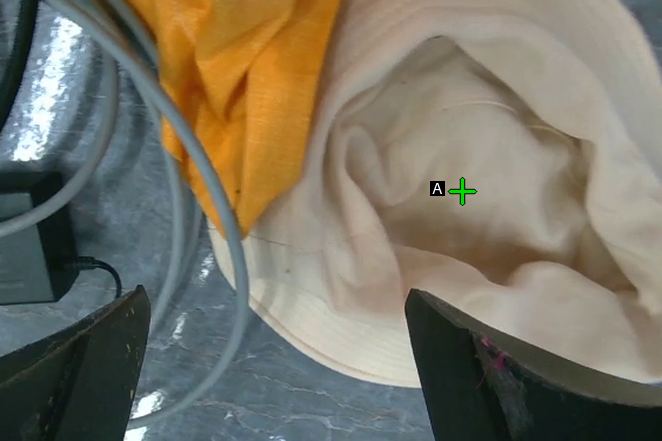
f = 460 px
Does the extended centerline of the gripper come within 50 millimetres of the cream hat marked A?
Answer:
nope
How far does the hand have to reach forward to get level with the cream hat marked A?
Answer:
93 millimetres
